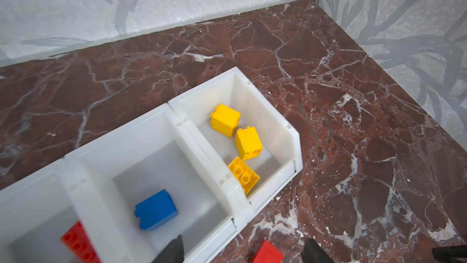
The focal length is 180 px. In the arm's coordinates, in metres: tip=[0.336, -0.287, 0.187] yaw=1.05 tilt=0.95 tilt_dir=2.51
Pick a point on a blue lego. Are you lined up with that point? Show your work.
Blue lego: pixel (155, 209)
Going straight down, the gripper lands at: (223, 247)
Error right in the picture ≈ -0.086 m
Error up in the picture ≈ 0.041 m
Picture right, in the arm's axes = (cos(yaw), sin(yaw)) = (cos(1.05), sin(1.05)) = (0.498, 0.867)
Picture up, in the arm's axes = (-sin(yaw), cos(yaw)) = (-0.867, 0.498)
Move = error right * picture right + error up * picture up = -0.086 * (0.498, 0.867) + 0.041 * (-0.867, 0.498) = (-0.078, -0.054) m
Target = tip + move = (0.336, -0.287) + (-0.078, -0.054) = (0.258, -0.341) m
Distance to move = sqrt((-0.078)^2 + (-0.054)^2) = 0.095 m
Lined up (within 0.02 m)? 0.095 >= 0.02, so no
